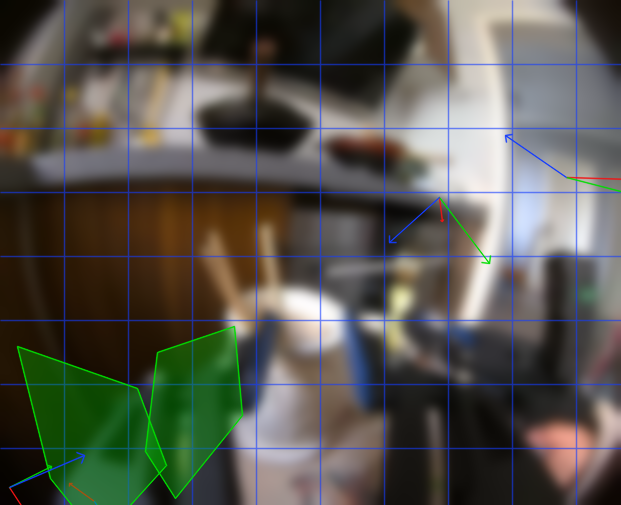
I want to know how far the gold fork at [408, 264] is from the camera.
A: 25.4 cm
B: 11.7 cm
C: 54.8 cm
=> A
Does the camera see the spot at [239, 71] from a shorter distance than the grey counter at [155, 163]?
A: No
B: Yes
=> A
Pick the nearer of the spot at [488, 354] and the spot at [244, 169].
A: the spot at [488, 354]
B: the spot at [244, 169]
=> A
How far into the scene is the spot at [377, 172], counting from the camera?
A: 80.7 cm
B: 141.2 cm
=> A
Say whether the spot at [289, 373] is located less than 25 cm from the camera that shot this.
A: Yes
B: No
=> A
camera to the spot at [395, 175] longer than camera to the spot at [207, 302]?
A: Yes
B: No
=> A
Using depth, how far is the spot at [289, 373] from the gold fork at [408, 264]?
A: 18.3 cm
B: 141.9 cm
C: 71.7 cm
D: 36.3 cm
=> A
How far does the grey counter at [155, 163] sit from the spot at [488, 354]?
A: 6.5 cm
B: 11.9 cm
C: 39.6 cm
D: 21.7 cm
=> C
